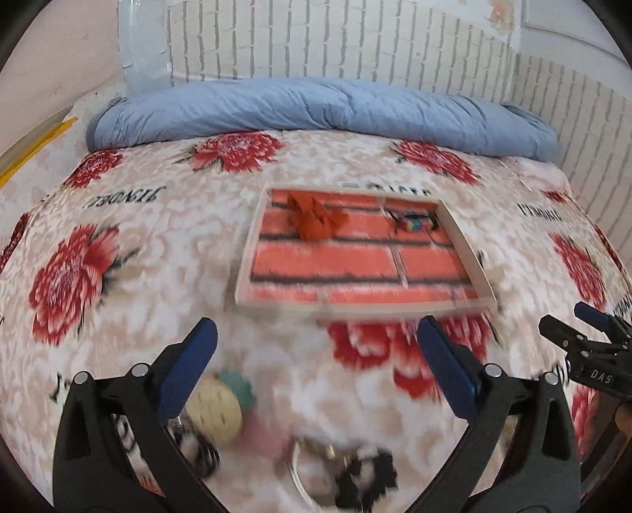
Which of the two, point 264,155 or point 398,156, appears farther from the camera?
point 398,156

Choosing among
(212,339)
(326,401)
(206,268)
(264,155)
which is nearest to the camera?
(212,339)

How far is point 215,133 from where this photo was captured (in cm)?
65.9

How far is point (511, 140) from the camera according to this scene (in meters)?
0.64

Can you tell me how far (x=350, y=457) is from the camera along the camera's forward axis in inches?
6.40

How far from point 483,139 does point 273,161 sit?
758mm

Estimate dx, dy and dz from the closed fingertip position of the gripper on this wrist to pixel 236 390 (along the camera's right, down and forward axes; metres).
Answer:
(-0.069, 0.088, 0.051)

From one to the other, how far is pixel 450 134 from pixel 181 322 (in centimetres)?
90.1

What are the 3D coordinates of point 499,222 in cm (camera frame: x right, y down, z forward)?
(40.8, -6.3, 42.9)

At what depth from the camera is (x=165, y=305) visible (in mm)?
262

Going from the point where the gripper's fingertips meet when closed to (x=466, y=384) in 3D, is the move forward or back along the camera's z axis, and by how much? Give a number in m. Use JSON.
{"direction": "back", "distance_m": 0.069}

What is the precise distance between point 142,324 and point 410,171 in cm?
61.3

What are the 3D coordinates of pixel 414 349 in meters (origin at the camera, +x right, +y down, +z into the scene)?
(0.115, 0.115, 0.251)

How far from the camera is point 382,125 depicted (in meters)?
0.68

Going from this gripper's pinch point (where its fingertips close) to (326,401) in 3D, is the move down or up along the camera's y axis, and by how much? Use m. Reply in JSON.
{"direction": "down", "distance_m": 0.114}

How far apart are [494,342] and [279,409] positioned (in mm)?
290

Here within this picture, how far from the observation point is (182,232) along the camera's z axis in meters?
0.35

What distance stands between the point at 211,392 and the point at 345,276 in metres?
0.21

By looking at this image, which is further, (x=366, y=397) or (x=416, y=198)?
(x=416, y=198)

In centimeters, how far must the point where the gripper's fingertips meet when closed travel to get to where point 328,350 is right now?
13.8

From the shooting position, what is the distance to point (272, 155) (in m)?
0.57

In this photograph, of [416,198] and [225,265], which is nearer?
[225,265]

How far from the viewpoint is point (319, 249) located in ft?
1.14

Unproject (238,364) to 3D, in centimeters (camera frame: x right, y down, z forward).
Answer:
(-8.0, 11.9, 22.6)

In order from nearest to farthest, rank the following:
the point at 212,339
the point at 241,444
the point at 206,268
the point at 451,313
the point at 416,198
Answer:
1. the point at 212,339
2. the point at 241,444
3. the point at 451,313
4. the point at 206,268
5. the point at 416,198

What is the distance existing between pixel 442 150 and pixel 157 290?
868mm

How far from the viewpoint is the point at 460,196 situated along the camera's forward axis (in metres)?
0.48
